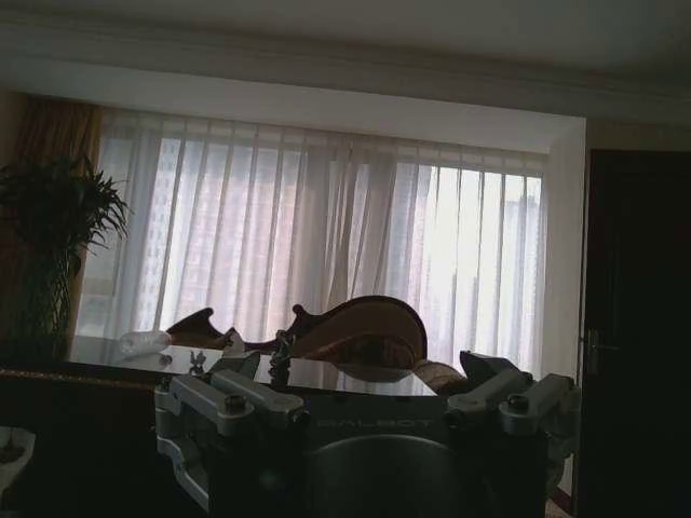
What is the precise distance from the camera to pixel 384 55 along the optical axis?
93.52 inches

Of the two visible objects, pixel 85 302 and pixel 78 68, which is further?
pixel 85 302

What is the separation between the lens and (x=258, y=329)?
10.294ft

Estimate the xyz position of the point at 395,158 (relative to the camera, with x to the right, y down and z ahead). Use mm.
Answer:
(427, -820, 3311)

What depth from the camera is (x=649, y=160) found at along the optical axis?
2.236 metres

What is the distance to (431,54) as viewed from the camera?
2.369 meters

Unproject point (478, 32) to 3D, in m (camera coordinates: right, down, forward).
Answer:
(0.706, -1.181, 2.150)

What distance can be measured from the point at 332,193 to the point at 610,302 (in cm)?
196.1

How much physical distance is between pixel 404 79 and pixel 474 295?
165.5cm

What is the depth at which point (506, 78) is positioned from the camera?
2.414 metres

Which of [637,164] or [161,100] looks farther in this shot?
[161,100]

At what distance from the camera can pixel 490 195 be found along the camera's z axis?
3.287 meters

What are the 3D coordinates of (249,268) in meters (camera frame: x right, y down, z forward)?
(-0.685, 0.043, 3.178)

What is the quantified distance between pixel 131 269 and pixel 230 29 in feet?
6.070

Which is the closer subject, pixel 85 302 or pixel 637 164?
pixel 637 164

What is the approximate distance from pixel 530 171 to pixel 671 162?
1138mm

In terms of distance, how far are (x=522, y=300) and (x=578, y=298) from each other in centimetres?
88.6

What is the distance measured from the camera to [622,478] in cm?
214.0

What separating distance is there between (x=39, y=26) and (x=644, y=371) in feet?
12.467

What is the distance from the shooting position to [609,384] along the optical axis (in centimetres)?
216.7

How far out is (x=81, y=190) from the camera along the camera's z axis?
2288mm
